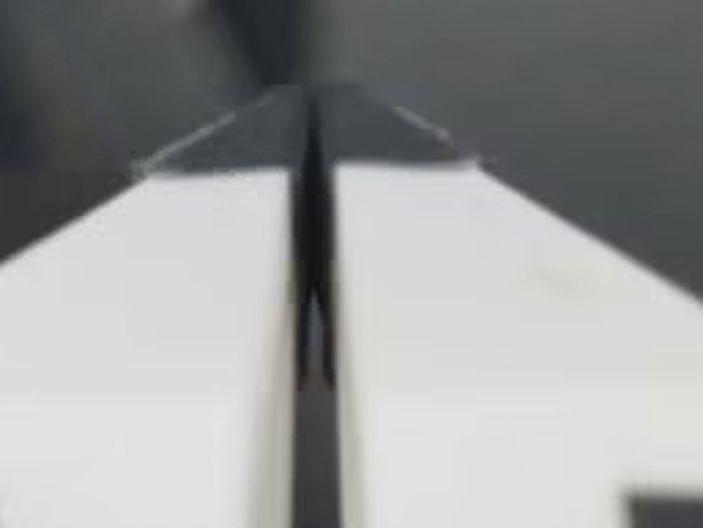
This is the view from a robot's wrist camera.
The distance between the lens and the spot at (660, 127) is 456 mm.
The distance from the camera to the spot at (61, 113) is 449 mm.
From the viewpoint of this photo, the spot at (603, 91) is 461 mm away.
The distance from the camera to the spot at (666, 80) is 464 mm.
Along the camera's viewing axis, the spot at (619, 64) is 466 mm out.
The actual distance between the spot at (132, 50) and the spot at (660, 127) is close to 140 mm.
